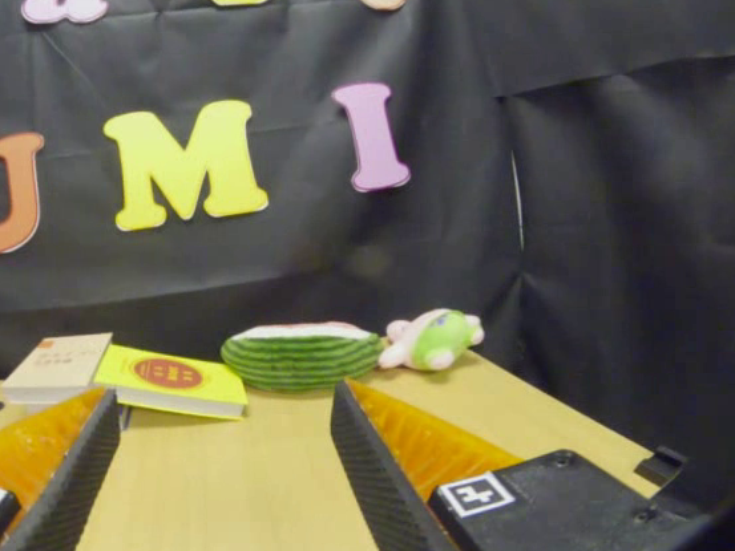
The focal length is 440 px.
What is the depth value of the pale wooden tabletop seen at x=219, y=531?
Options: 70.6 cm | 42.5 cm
42.5 cm

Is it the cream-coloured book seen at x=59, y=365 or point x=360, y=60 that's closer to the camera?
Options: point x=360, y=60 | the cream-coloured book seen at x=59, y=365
the cream-coloured book seen at x=59, y=365

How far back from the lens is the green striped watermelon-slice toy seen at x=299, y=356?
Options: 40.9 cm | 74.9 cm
74.9 cm

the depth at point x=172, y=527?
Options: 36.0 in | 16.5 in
16.5 in

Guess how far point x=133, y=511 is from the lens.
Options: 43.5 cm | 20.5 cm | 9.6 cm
43.5 cm

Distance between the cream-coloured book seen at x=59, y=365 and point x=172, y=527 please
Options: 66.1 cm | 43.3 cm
43.3 cm

